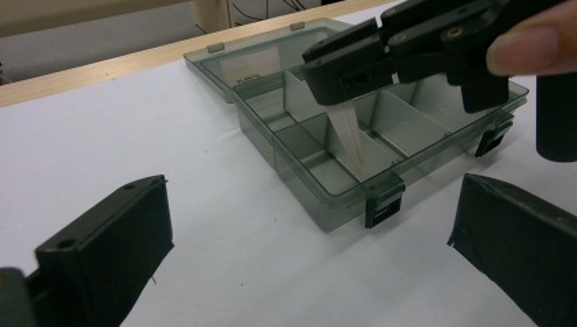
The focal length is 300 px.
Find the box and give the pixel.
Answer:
(300, 184)

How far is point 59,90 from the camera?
0.343 metres

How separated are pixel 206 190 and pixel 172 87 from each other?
149 mm

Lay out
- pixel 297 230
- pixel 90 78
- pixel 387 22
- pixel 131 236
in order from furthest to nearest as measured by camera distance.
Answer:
pixel 90 78, pixel 297 230, pixel 387 22, pixel 131 236

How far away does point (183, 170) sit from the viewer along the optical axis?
23.1 cm

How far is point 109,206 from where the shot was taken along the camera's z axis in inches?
2.73

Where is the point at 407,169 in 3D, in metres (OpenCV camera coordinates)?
(0.074, 0.003, 0.183)

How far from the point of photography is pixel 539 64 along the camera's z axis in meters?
0.097

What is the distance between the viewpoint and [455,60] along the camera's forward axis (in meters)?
0.110

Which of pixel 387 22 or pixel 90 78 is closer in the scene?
pixel 387 22

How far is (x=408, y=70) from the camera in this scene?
0.124 metres

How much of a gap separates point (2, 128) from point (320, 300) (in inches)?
12.20

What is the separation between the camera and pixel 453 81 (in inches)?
4.53

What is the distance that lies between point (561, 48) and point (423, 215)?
0.428 ft

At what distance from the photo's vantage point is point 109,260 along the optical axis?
63mm

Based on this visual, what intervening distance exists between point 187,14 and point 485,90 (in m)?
2.533

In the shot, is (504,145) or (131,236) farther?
(504,145)

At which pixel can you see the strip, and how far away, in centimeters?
[350, 136], 16.8 centimeters

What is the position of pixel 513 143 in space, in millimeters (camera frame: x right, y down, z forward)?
(194, -17, 252)
